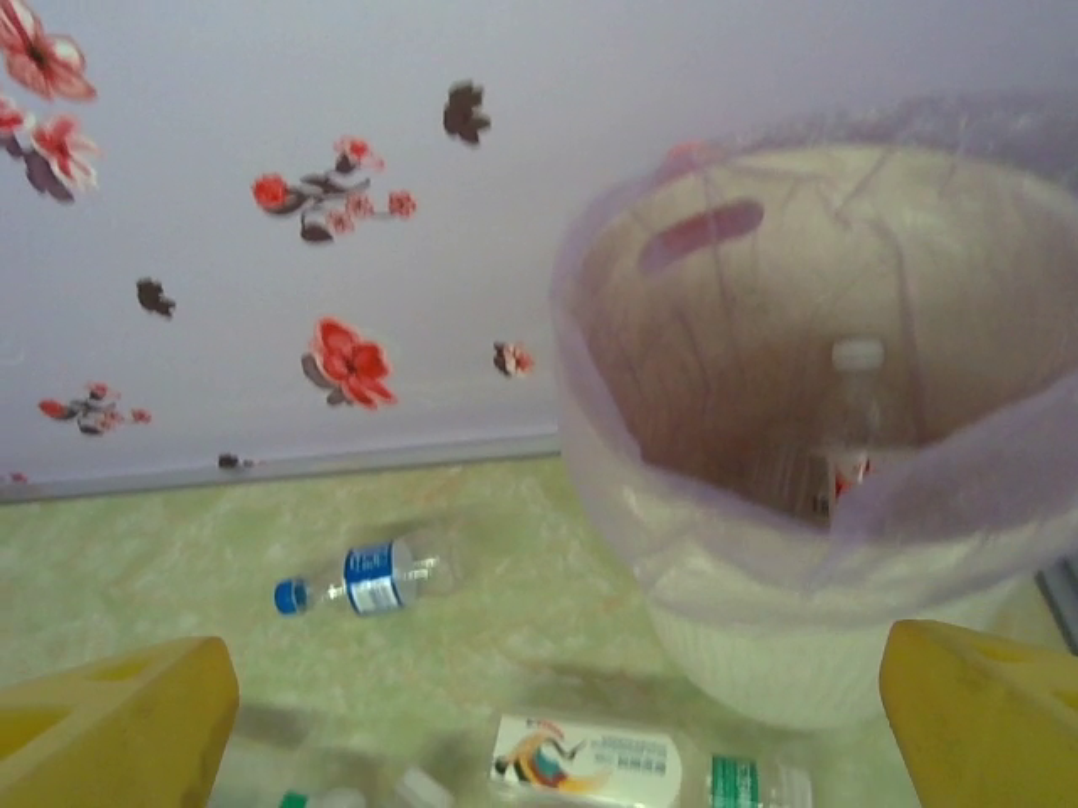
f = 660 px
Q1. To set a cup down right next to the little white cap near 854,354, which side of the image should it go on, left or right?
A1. right

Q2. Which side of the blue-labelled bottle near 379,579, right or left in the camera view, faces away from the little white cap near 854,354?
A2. left

